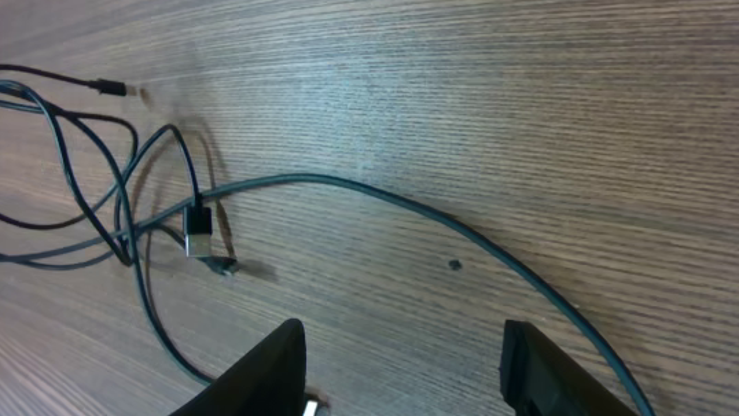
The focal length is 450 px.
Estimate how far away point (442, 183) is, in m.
0.187
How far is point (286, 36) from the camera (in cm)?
24.0
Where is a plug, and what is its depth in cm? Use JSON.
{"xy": [197, 213], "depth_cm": 25.1}
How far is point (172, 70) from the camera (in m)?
0.290
